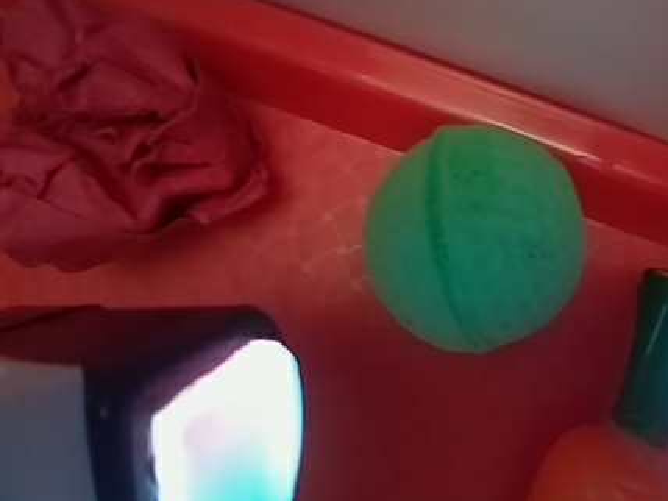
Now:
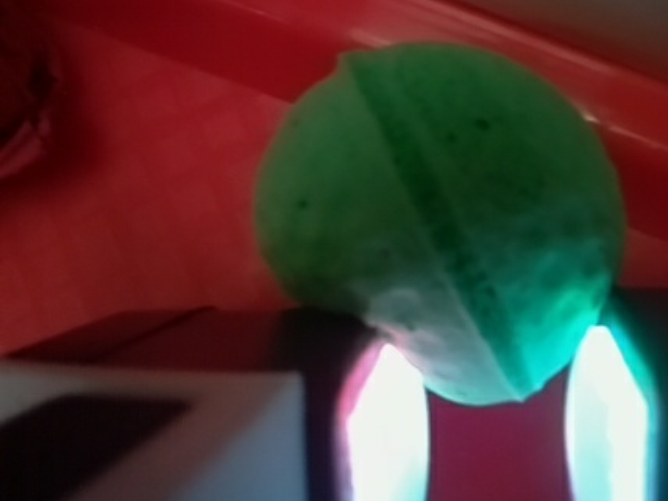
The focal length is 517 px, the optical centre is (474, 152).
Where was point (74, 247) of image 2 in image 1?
[268, 256]
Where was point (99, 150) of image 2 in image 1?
[285, 190]
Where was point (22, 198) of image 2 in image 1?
[228, 224]
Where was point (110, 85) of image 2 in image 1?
[290, 146]
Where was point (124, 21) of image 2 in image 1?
[303, 104]
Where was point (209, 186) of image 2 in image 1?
[364, 212]
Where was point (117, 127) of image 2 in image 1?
[298, 174]
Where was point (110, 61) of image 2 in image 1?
[289, 130]
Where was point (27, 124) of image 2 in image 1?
[252, 173]
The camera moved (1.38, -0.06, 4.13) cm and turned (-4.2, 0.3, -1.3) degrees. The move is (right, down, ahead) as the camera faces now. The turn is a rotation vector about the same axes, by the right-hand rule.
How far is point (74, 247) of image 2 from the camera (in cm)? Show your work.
Same point in image 1: (268, 256)
Lens distortion: too large to triangulate
Depth by eye ≈ 7.4 cm
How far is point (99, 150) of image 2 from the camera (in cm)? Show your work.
Same point in image 1: (285, 190)
Lens distortion: too large to triangulate
Depth by eye ≈ 7.6 cm
